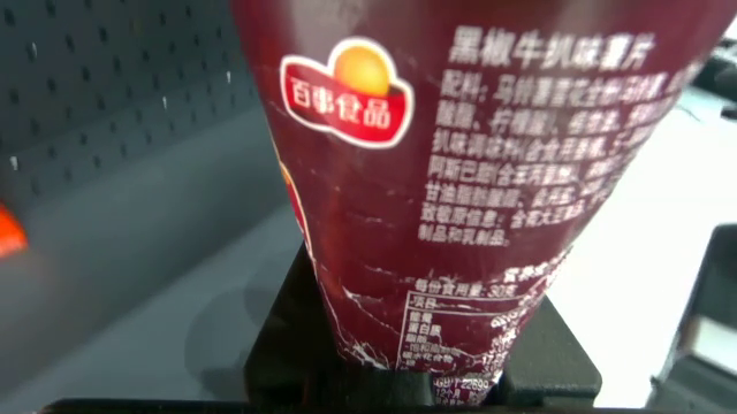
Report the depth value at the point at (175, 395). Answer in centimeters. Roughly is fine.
Around 22 cm
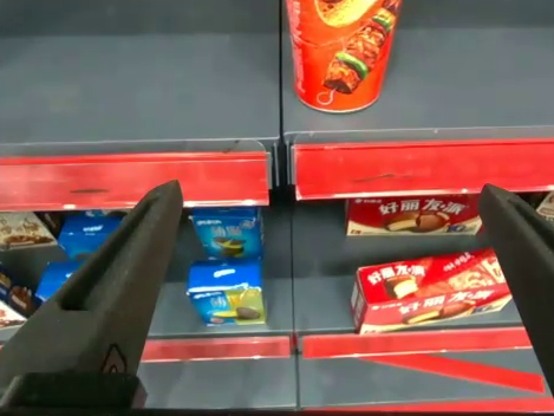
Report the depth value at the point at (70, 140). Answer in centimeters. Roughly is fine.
Around 28 cm
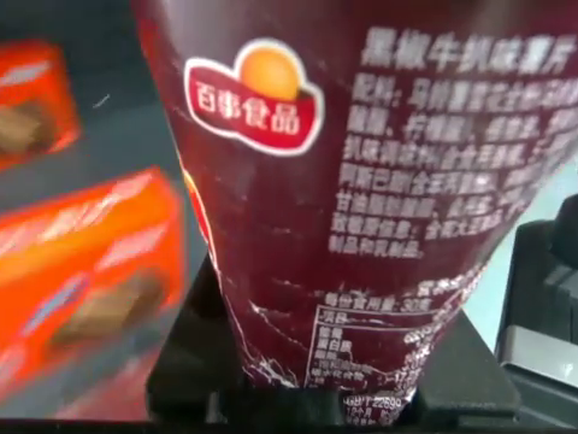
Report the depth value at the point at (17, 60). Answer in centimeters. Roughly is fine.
Around 32 cm
